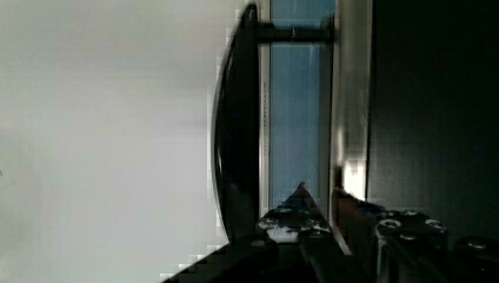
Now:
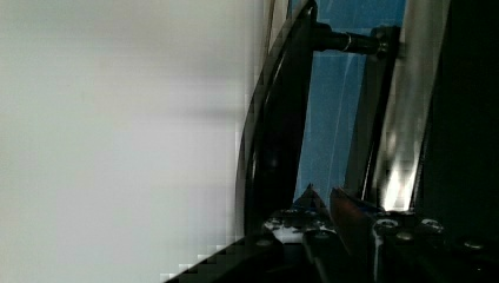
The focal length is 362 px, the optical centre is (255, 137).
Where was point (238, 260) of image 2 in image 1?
on the gripper
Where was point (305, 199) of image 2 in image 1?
on the gripper
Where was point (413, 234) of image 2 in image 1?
on the gripper
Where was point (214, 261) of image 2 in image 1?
on the gripper
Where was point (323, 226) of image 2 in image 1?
on the gripper
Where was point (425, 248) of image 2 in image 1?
on the gripper
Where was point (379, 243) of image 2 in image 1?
on the gripper
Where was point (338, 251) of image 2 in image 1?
on the gripper
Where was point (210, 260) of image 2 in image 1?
on the gripper
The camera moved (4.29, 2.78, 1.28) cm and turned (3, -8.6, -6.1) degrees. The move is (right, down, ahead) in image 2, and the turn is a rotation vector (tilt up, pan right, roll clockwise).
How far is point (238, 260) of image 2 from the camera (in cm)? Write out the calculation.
Same point in image 1: it moves with the camera, so can't triangulate
Estimated depth ≈ 9.7 cm
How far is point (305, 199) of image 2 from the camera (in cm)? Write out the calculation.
Same point in image 1: it moves with the camera, so can't triangulate
Estimated depth ≈ 15.3 cm
